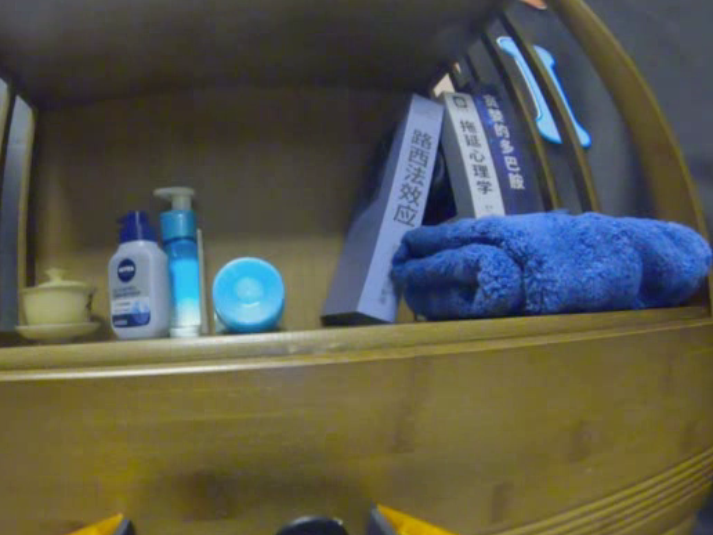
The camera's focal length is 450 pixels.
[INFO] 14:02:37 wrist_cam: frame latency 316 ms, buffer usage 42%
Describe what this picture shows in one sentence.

A wooden shelf holds a small lidded cup on a saucer, a few toiletry bottles, a round light-blue container, some books with Chinese titles and a fluffy blue towel.

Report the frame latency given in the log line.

316 ms

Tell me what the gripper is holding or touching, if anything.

The gripper doesn't appear to be holding or touching anything.

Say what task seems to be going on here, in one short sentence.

The gripper is facing a shelf of household items, but the exact task isn't clear from this photo.

Straight-line distance, the round light-blue container at [248, 295] to the slim blue pump bottle at [181, 260]? Give it in cm. Roughly is fine. Reply in plain English.

A string stretched from the round light-blue container at [248, 295] to the slim blue pump bottle at [181, 260] would measure 27 cm.

